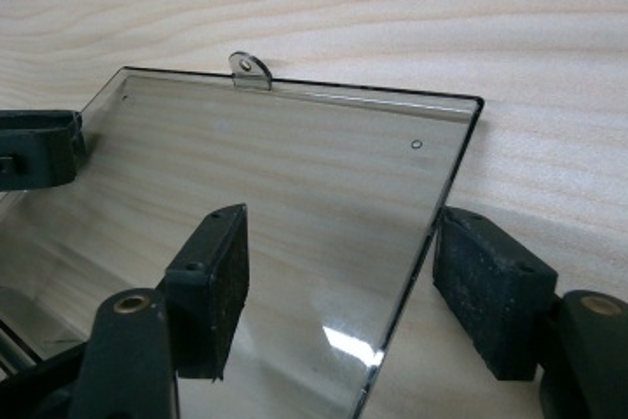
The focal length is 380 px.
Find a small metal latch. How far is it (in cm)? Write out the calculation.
Location: (252, 75)
Opposite edges: (249, 88), (251, 57)
Size in pixels = √((251 − 249)² + (88 − 57)²) = 31 px
Physical size ≈ 1.3 cm
Distance from the camera = focal length × physical size ÷ size in pixels = 380 × 1.3 ÷ 31 = 15.9 cm
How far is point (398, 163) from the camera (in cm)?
12.3
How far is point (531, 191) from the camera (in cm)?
10.3
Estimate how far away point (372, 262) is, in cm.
11.9
